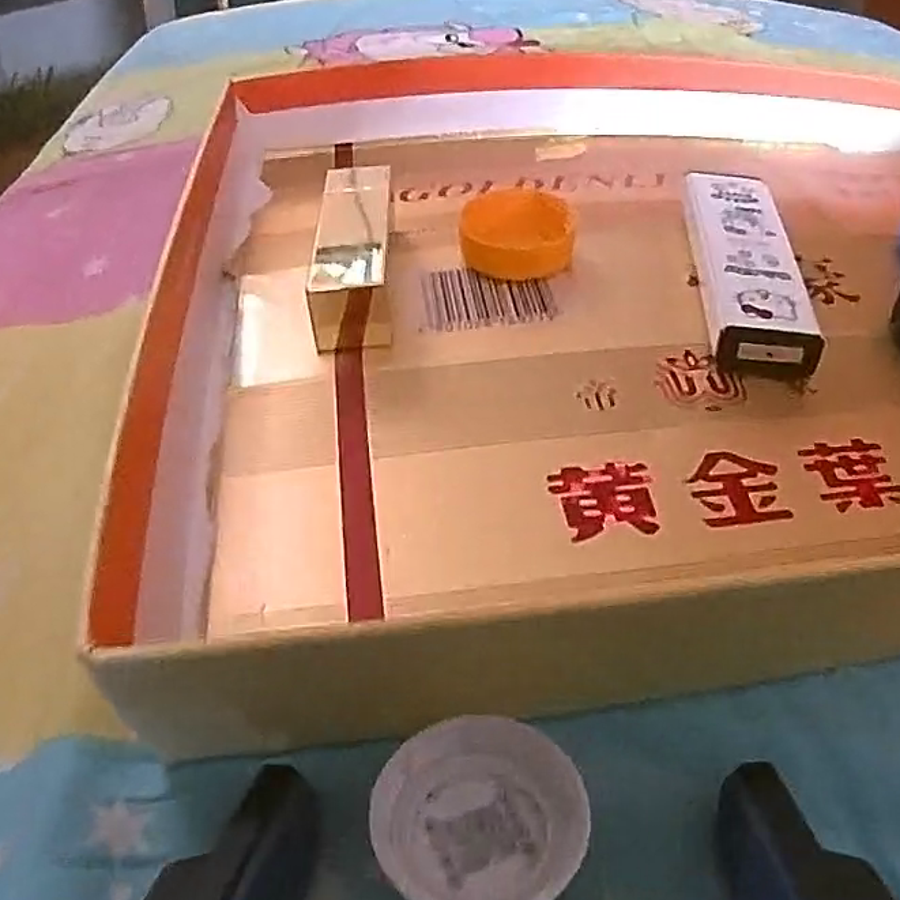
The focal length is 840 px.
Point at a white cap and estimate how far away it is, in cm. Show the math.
Location: (481, 839)
Opposite edges: (402, 743), (557, 898)
Size in pixels = √((557 - 402)² + (898 - 743)²) = 219 px
True size ≈ 3.0 cm
Depth = focal length × true size / size in pixels = 840 × 3.0 / 219 = 11.5 cm
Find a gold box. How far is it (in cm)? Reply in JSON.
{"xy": [349, 267], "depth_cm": 17.7}
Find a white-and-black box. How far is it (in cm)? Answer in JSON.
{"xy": [757, 274], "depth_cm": 18.9}
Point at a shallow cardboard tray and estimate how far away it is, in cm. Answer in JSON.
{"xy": [533, 676], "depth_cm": 11.9}
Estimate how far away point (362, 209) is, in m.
0.192
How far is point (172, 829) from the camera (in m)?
0.116
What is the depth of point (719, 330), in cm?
17.7
